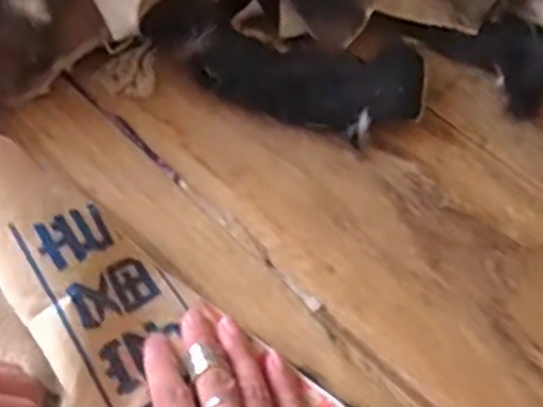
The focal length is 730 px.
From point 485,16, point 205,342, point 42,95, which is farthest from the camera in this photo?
point 485,16

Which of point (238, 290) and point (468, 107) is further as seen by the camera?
point (468, 107)

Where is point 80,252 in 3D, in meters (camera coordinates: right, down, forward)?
(-0.107, 0.028, 0.407)

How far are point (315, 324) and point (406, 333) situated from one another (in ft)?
0.175

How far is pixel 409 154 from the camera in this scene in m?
0.486

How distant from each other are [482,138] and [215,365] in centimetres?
24.6

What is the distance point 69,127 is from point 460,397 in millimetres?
297

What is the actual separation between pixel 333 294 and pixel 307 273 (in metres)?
0.020

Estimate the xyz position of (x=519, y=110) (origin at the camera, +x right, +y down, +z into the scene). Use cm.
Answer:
(17.1, -6.4, 50.9)

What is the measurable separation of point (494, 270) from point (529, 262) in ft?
0.081

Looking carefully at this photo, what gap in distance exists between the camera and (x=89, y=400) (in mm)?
388

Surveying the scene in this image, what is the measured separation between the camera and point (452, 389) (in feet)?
1.360

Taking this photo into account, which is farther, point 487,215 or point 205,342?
point 487,215

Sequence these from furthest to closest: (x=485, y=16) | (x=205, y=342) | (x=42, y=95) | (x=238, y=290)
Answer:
(x=485, y=16) → (x=42, y=95) → (x=238, y=290) → (x=205, y=342)

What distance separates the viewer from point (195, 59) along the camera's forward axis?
0.497 metres

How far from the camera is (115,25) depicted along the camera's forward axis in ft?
1.545

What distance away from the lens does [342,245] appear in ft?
1.486

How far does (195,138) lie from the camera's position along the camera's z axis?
487 millimetres

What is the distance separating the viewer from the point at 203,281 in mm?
442

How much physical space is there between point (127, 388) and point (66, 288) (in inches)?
2.51

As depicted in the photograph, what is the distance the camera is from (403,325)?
43.2 cm

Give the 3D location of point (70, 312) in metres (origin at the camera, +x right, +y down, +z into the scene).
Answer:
(-0.109, 0.059, 0.397)
